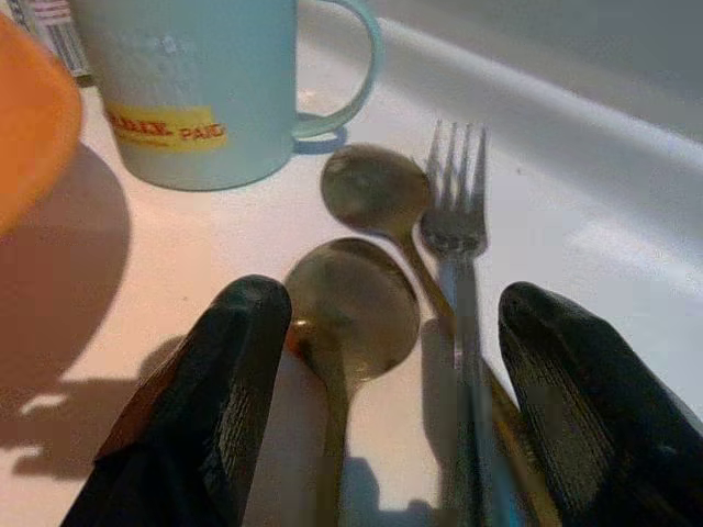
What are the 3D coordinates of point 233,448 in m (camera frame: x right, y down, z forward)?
(-0.019, 0.028, 0.068)

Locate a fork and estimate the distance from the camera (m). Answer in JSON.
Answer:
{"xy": [457, 221], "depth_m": 0.169}

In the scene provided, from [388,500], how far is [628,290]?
0.111 metres

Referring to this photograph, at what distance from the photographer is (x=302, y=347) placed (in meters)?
0.126

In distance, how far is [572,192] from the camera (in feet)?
0.623

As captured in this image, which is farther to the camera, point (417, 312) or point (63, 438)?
point (417, 312)

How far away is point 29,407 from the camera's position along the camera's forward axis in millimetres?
110

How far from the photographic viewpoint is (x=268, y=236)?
0.527ft

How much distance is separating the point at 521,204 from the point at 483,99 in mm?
64

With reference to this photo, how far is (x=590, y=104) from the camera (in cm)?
18.3

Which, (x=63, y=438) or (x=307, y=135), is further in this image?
(x=307, y=135)

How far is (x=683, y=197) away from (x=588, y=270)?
49mm

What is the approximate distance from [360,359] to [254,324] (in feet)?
0.165

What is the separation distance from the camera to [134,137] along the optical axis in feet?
0.533

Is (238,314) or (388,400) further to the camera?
(388,400)

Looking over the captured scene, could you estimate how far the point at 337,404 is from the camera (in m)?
0.115

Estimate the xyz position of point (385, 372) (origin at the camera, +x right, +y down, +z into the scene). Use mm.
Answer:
(8, 30, 122)

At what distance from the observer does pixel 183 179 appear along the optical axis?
0.168 m
